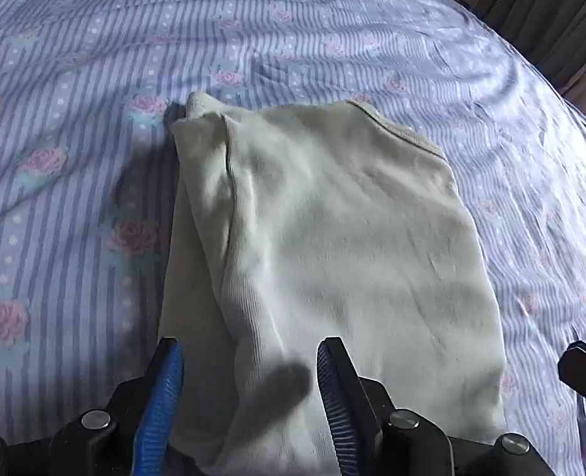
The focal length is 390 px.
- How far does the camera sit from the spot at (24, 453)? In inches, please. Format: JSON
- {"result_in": 2.2}
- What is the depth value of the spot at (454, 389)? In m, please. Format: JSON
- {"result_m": 0.149}
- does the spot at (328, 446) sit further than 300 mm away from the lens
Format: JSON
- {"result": false}
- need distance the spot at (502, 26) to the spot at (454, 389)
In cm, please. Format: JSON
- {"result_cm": 244.0}
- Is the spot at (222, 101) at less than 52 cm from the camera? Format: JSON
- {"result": true}
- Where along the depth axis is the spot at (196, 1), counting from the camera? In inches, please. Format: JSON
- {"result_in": 11.0}
